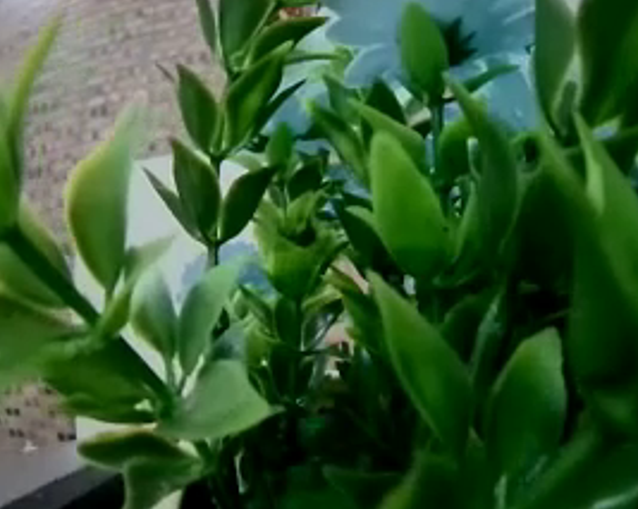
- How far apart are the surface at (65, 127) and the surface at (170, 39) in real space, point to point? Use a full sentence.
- Going straight from the surface at (65, 127) to the surface at (170, 39) covers 0.70 m.
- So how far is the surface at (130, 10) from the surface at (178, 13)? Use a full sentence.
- The surface at (130, 10) and the surface at (178, 13) sit about 0.31 m from each other.
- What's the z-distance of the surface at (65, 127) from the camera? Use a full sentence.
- The surface at (65, 127) appears at a camera distance of 1.69 m.
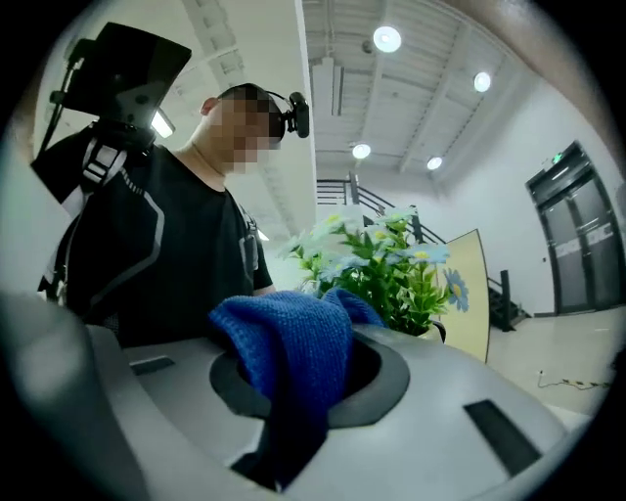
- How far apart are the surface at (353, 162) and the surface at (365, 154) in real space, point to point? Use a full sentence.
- Going straight from the surface at (353, 162) to the surface at (365, 154) covers 1.60 m.
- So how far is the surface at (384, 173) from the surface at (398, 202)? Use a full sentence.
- The surface at (384, 173) and the surface at (398, 202) sit about 1.37 m from each other.
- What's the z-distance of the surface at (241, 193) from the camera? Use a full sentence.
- The surface at (241, 193) appears at a camera distance of 2.54 m.
